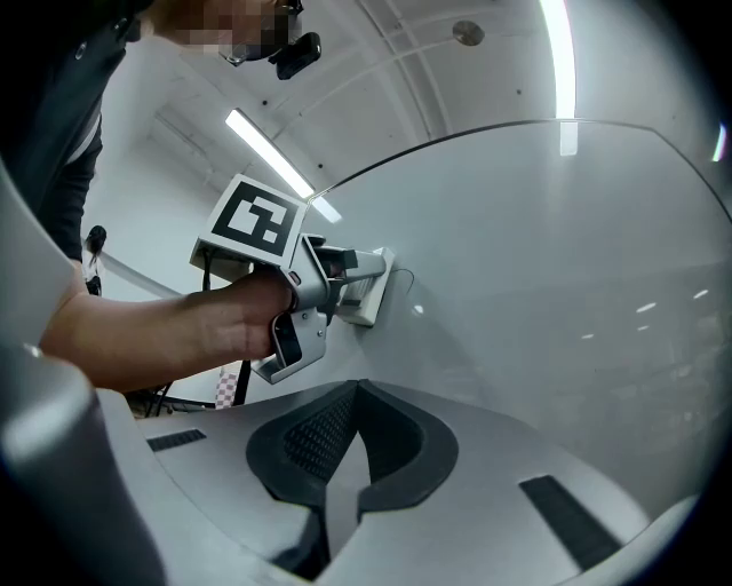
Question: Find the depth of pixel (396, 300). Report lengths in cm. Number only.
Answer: 24.0

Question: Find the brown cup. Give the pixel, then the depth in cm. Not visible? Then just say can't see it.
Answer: can't see it

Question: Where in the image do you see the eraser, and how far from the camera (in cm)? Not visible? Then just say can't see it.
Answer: (372, 297), 22.6 cm

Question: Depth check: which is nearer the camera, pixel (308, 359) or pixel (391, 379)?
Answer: pixel (308, 359)

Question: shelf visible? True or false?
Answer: false

